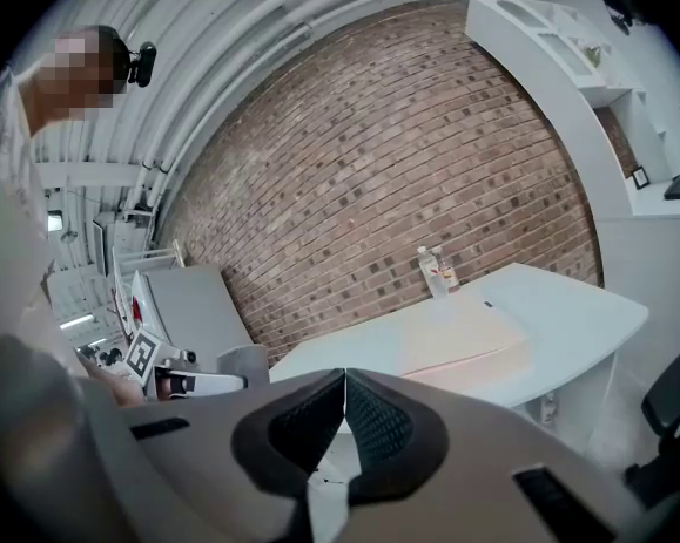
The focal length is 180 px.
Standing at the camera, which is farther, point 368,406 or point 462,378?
point 462,378

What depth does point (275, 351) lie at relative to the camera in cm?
116.0

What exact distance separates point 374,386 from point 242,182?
53.59 inches

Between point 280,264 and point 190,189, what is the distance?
1.29 metres

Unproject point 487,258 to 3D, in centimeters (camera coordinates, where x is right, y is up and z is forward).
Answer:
(64.8, 6.4, 64.2)

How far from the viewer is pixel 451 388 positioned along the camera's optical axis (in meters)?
0.23

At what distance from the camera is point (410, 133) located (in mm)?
679

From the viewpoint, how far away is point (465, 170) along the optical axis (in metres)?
0.62

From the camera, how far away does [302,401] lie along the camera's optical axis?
6.8 cm

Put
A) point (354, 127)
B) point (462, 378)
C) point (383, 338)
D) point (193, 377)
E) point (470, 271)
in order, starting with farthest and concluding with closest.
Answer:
point (354, 127) → point (470, 271) → point (383, 338) → point (462, 378) → point (193, 377)

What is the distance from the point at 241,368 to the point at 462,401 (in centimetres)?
23.8

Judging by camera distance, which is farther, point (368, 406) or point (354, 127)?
point (354, 127)

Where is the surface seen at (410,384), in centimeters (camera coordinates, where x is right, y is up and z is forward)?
(3.8, -6.1, 8.1)

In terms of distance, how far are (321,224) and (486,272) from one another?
823 millimetres

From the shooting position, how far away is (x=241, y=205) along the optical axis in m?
1.08

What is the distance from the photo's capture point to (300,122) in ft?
2.81

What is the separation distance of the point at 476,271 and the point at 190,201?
2.18 meters

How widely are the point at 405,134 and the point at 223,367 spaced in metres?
1.02

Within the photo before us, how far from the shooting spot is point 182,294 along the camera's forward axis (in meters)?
0.86

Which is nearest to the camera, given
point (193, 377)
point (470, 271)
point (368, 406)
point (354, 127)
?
point (368, 406)

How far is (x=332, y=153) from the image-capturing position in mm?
821

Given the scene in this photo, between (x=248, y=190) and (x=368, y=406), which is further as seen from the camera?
(x=248, y=190)

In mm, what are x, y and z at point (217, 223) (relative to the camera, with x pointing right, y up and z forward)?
(-934, 377, 1197)
